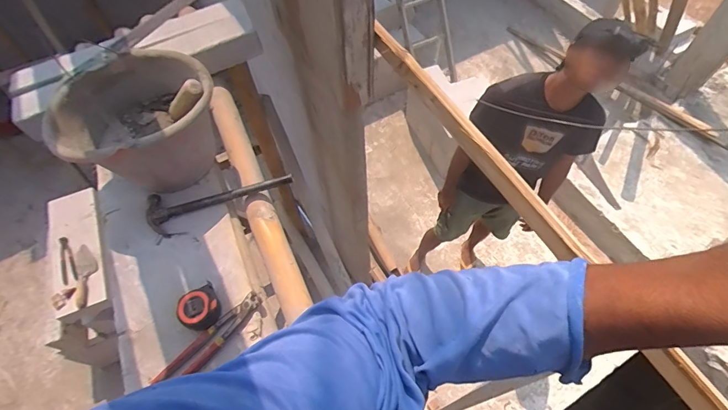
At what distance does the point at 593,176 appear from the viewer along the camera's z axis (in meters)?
2.393

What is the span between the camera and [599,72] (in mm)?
1200

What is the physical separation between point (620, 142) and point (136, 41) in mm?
2604

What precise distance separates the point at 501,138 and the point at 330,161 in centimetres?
61.1

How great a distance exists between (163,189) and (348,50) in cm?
49.6

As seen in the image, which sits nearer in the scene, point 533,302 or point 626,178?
point 533,302

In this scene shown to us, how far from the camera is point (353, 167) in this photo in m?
1.364

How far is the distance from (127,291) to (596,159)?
8.455 ft

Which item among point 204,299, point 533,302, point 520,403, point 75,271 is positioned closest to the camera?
point 533,302

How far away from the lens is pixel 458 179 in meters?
1.712

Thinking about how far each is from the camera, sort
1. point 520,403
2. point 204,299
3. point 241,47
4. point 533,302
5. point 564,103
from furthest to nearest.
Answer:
point 520,403 > point 564,103 > point 241,47 > point 204,299 > point 533,302

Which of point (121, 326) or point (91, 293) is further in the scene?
point (91, 293)

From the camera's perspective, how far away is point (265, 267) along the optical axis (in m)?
0.814

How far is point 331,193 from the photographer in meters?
1.560

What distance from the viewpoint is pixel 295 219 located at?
197.8cm

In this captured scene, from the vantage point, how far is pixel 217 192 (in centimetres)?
85.8

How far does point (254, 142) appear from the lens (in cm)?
156.5

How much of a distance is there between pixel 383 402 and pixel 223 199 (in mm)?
680

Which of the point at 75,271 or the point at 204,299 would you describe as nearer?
the point at 204,299

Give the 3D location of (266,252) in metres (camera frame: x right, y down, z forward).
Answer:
(-0.198, 0.096, 0.825)

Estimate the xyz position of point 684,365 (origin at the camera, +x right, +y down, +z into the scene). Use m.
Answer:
(0.431, 0.216, 0.546)

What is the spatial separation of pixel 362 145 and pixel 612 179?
6.070 ft

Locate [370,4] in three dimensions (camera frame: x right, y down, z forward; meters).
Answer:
(0.013, -0.414, 0.838)
